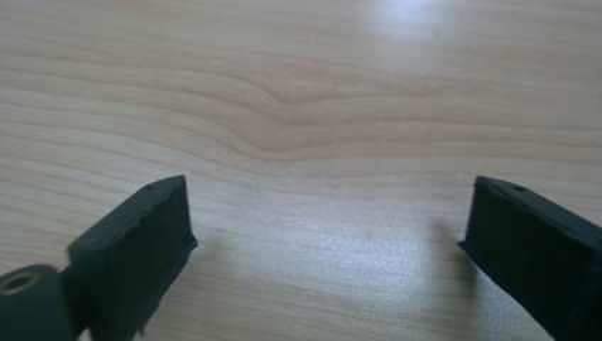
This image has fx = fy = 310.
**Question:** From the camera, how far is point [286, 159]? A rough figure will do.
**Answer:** I'd estimate 0.12 m.

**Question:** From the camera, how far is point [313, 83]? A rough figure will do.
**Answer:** I'd estimate 0.14 m.

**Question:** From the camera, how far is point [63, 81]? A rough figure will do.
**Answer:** I'd estimate 0.15 m.

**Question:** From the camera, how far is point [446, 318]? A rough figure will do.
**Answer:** I'd estimate 0.09 m.

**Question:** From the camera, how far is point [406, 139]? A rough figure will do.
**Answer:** I'd estimate 0.12 m.

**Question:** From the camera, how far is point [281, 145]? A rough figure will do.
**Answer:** I'd estimate 0.12 m.

